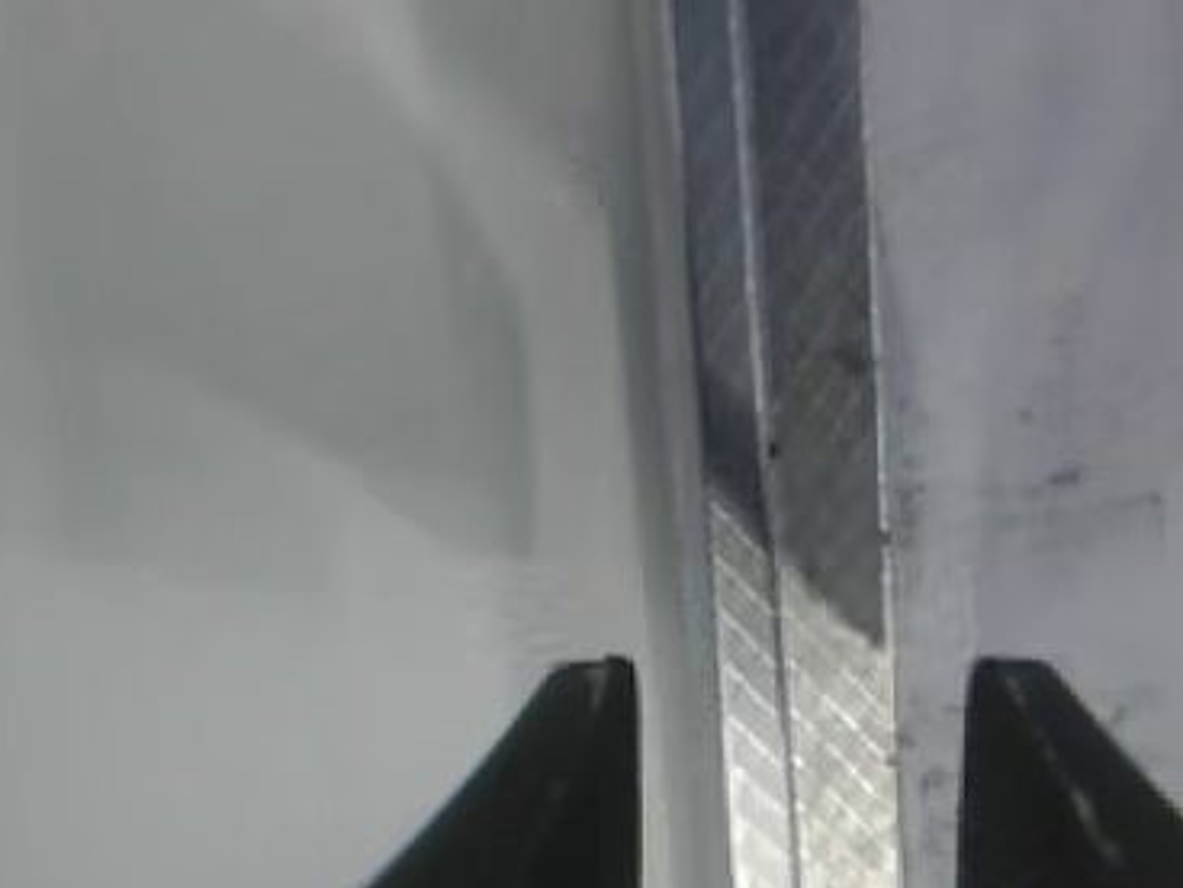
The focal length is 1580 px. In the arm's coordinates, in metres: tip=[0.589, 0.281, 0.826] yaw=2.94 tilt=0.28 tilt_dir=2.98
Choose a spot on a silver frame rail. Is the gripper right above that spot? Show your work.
Silver frame rail: pixel (792, 442)
Going straight down, the gripper lands at: (745, 653)
Error right in the picture ≈ 0.004 m
Error up in the picture ≈ 0.019 m
Picture right, in the arm's axes = (cos(yaw), sin(yaw)) = (cos(2.94), sin(2.94)) = (-0.980, 0.200)
Picture up, in the arm's axes = (-sin(yaw), cos(yaw)) = (-0.200, -0.980)
Move = error right × picture right + error up × picture up = 0.004 × (-0.980, 0.200) + 0.019 × (-0.200, -0.980) = (-0.008, -0.018) m
Target = tip + move = (0.589, 0.281) + (-0.008, -0.018) = (0.581, 0.263) m
Distance to move = √((-0.008)² + (-0.018)²) = 0.01970 m
Lined up (within 0.02 m)? 0.01970 < 0.02, so yes
